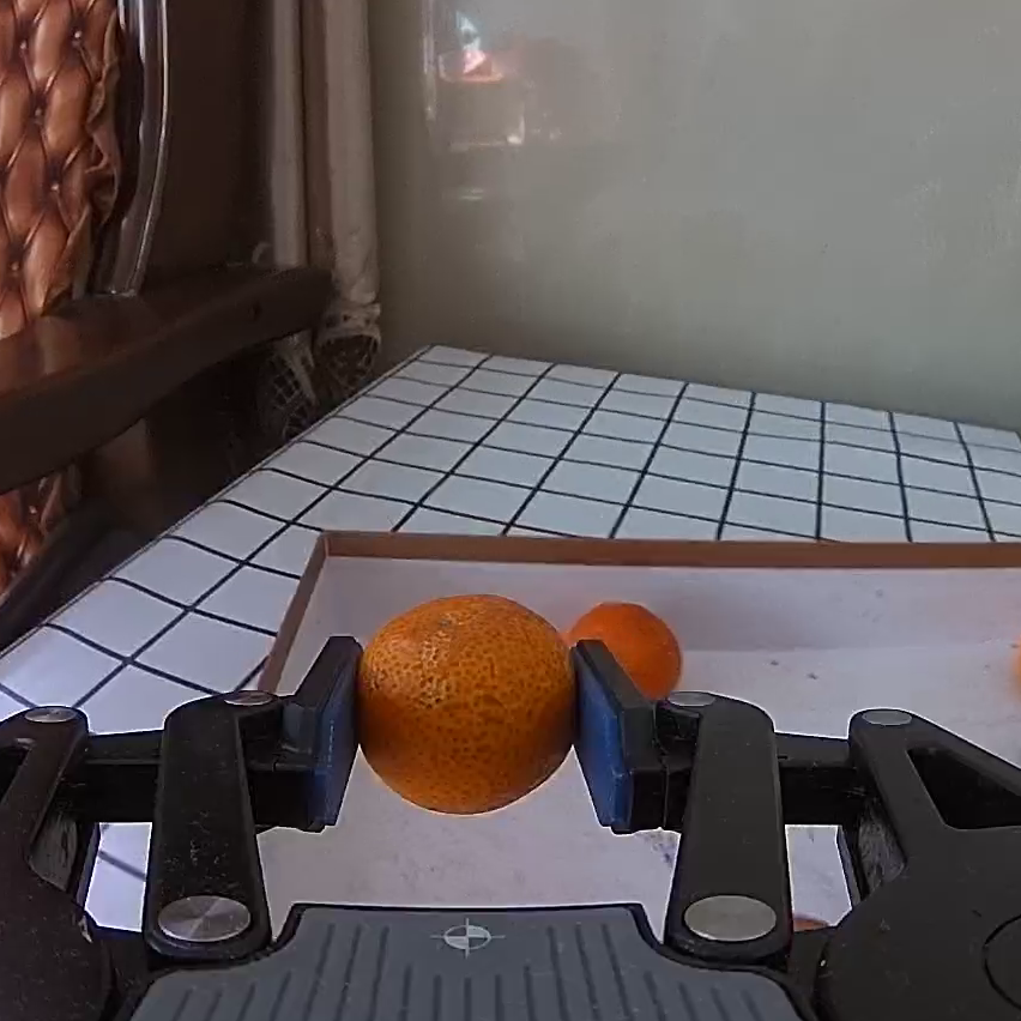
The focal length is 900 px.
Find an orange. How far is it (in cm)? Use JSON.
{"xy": [465, 684], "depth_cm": 12.8}
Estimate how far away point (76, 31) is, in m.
0.525
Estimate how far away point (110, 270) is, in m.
0.546
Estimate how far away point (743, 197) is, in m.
0.597
